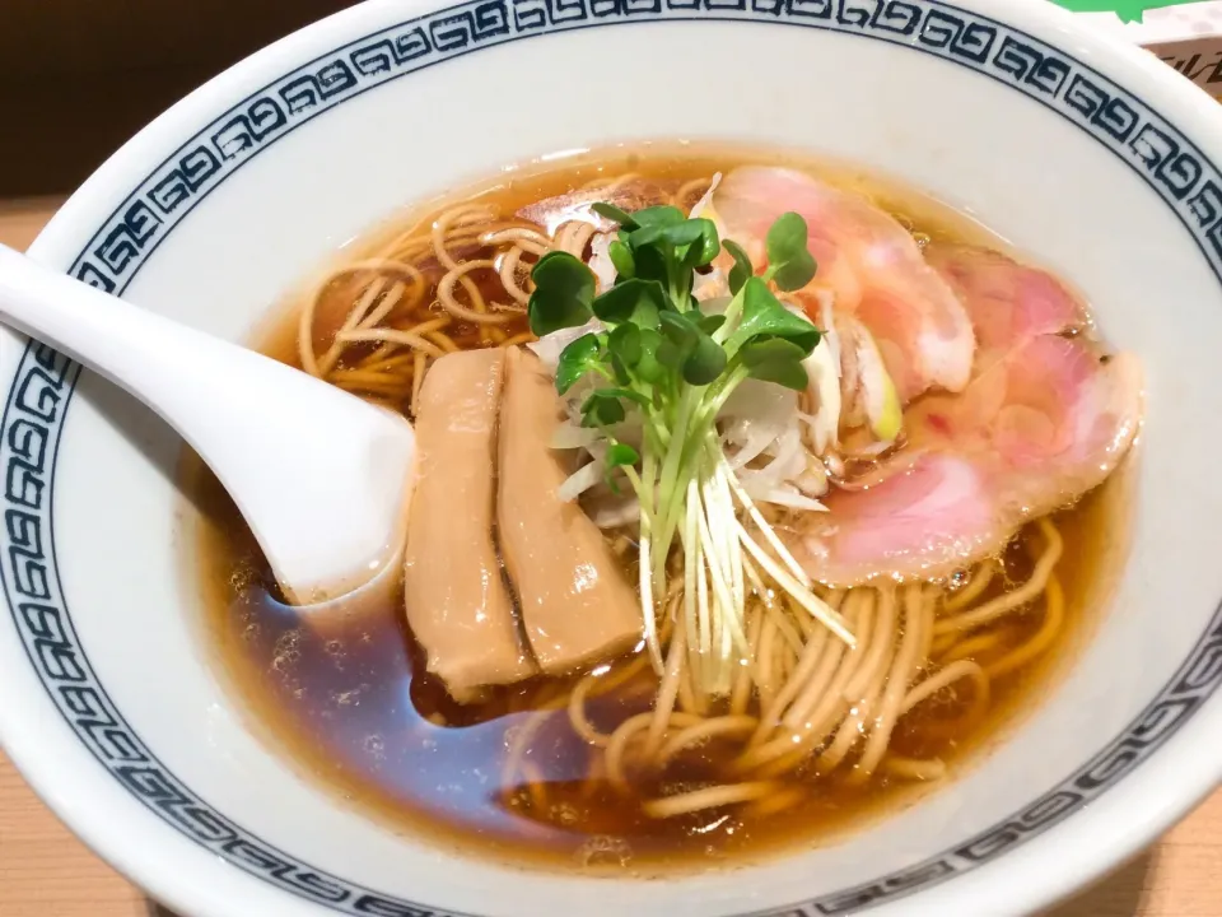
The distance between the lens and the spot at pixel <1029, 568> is 0.237 metres.
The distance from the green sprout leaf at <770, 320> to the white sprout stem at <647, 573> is 0.045 metres.
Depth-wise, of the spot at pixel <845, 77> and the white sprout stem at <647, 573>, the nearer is the white sprout stem at <647, 573>.
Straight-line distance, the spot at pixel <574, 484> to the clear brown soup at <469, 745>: 0.044 metres.
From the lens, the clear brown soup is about 0.225 metres away.
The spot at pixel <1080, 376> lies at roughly 0.243 metres from the camera.
